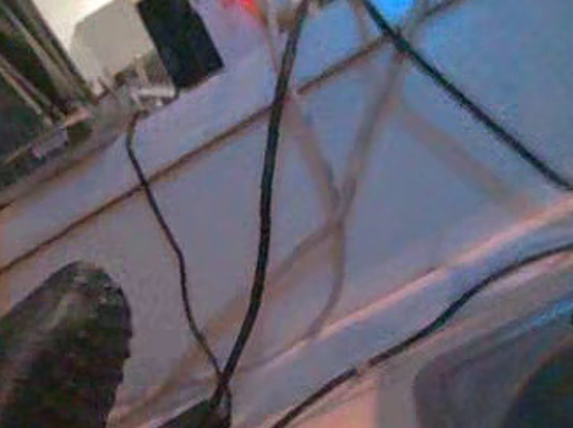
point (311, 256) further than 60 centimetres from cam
no
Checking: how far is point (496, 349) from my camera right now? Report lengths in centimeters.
~42.5 centimetres
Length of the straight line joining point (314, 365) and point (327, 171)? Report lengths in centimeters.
~14.3 centimetres
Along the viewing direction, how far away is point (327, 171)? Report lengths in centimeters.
~49.9 centimetres
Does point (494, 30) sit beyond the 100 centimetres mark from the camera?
no
